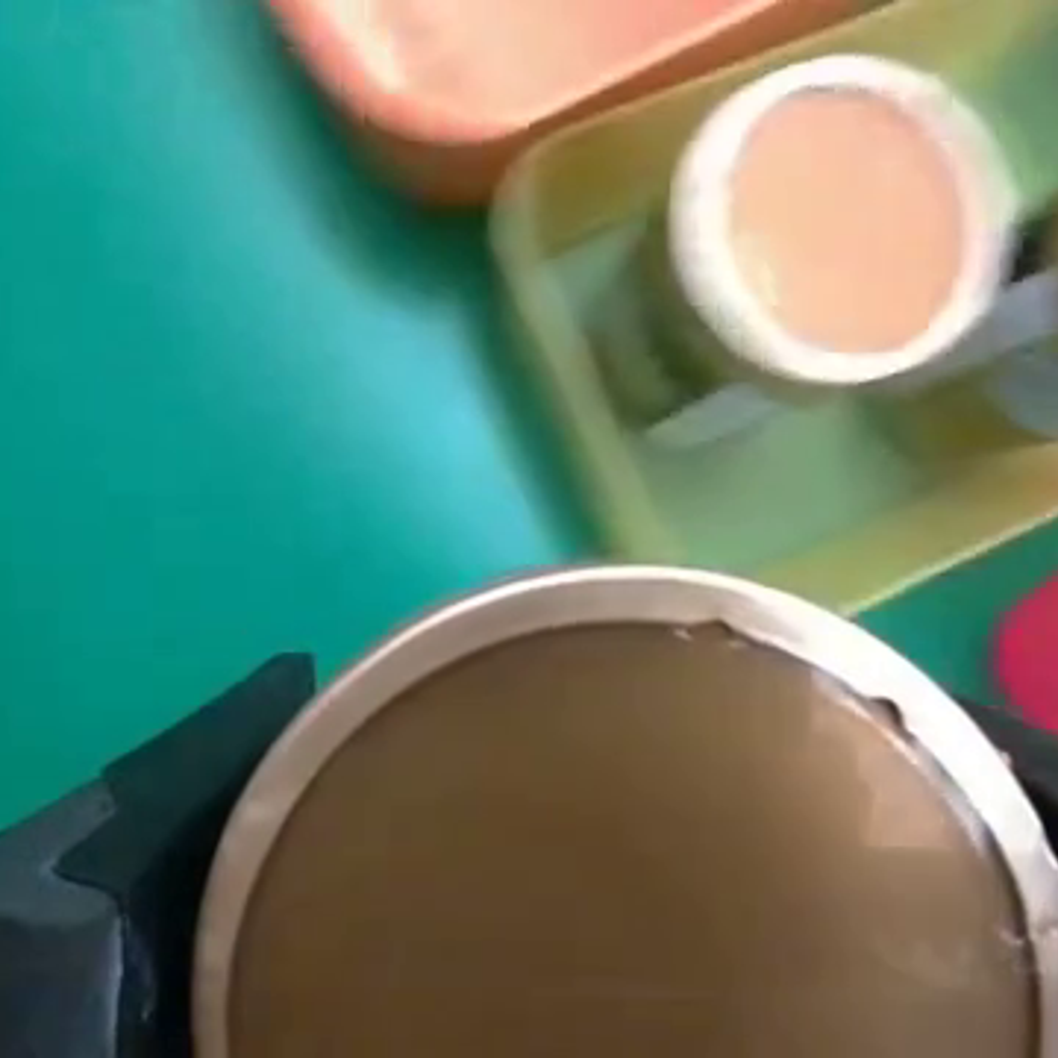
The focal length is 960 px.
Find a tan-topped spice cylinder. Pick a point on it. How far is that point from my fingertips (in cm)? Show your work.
Where the fingertips would meet: pixel (590, 692), depth ≈ 10.9 cm
Tan-topped spice cylinder: pixel (818, 265), depth ≈ 17.0 cm
Forward = object depth − fingertip depth = 17.0 − 10.9 = 6.1 cm
Right of the fingertips ≈ 4.7 cm
Down from the fingertips ≈ -6.6 cm
Total distance = √(forward² + right² + down²) = √(6.1² + 4.7² + (-6.6)²) = 10.1 cm
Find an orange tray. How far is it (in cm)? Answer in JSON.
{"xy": [459, 74], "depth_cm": 27.7}
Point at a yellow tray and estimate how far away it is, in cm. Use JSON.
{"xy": [792, 504], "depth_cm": 28.1}
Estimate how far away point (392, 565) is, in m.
0.28
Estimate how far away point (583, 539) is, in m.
0.28
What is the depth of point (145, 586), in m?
0.27
